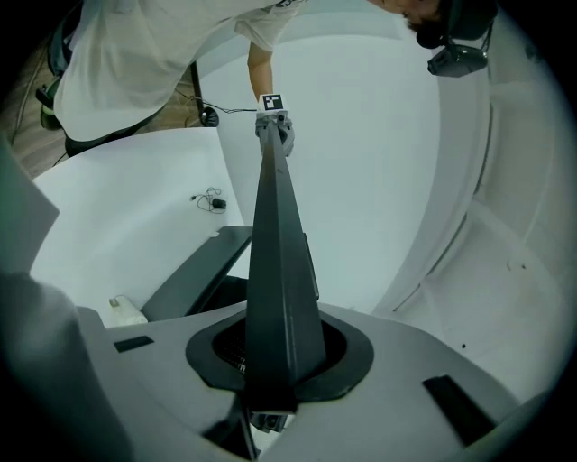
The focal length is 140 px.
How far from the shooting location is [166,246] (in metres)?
0.476

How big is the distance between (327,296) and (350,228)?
166.2 cm

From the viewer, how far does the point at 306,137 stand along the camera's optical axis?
3.749 ft

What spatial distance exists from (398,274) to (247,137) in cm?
292.0

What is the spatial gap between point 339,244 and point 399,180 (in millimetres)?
1056

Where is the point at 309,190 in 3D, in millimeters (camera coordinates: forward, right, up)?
(1452, 246, 454)

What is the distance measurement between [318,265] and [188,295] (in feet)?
6.305

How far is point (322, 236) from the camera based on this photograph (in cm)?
176.3

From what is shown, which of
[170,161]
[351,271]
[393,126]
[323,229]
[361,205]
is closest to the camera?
[170,161]

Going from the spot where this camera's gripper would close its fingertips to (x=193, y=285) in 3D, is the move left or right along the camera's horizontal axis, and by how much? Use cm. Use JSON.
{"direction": "left", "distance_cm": 34.7}

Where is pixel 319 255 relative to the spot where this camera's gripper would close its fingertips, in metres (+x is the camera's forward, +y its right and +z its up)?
(1.863, 0.484, -0.294)

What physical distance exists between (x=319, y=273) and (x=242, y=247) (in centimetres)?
187.4

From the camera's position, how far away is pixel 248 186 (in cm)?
161.1

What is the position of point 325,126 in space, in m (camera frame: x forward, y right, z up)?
(1.046, 0.346, 0.965)

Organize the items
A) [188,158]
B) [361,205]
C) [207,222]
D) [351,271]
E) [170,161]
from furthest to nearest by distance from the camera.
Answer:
[351,271] > [361,205] > [207,222] > [188,158] > [170,161]

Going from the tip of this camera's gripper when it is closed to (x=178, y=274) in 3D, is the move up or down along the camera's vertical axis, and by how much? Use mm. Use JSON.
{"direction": "down", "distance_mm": 133}

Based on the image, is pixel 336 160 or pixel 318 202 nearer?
pixel 336 160

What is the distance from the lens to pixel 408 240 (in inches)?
56.21

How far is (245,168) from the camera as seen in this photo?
148.0 cm

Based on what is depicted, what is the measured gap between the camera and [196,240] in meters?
0.627

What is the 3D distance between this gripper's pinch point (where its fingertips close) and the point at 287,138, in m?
0.380

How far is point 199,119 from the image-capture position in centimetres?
103.3

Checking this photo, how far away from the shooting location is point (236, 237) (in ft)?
2.200

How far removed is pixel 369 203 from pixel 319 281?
1.563 metres

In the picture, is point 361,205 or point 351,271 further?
point 351,271

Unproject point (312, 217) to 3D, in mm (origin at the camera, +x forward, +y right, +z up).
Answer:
(1632, 305, 185)

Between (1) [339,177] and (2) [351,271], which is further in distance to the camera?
(2) [351,271]
